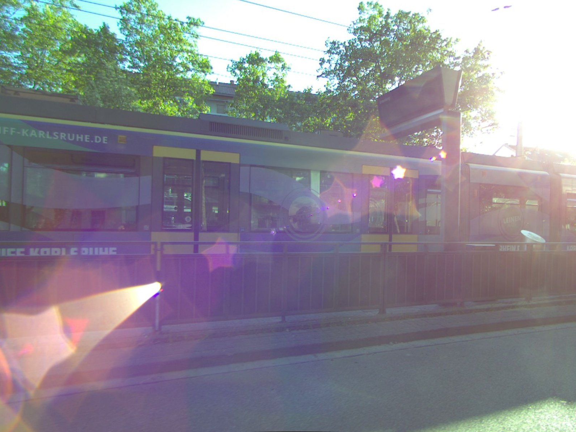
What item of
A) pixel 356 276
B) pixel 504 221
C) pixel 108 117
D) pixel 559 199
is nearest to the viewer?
pixel 356 276

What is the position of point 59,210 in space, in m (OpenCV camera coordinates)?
(-3.74, -0.09, 5.93)

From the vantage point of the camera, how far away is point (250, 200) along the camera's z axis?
22.5 ft

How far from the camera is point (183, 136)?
642 centimetres

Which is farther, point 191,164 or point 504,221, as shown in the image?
point 504,221

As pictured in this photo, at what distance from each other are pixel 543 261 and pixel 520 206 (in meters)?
4.13

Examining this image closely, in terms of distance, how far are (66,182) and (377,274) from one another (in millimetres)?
5018

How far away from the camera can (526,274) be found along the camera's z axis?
18.8 ft

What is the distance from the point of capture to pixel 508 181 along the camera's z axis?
9320 millimetres

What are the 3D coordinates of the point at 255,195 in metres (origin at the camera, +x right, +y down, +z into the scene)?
(-0.63, -0.37, 6.89)

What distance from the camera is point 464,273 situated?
5.29m

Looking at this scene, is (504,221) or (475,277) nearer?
(475,277)

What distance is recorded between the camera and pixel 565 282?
20.1 feet

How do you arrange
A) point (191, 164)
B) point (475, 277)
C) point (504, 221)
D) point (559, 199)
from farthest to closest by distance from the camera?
point (559, 199)
point (504, 221)
point (191, 164)
point (475, 277)

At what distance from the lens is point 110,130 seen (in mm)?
6019

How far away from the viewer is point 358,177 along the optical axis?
10.2 metres

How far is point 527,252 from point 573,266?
125cm

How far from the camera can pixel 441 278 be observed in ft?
16.9

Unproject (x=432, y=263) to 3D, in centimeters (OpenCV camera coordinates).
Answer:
(207, 65, 503)

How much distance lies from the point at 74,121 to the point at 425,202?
720cm

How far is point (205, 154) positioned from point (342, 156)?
2.86 meters

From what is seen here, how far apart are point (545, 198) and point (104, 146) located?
1104 cm

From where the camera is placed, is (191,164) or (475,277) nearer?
(475,277)
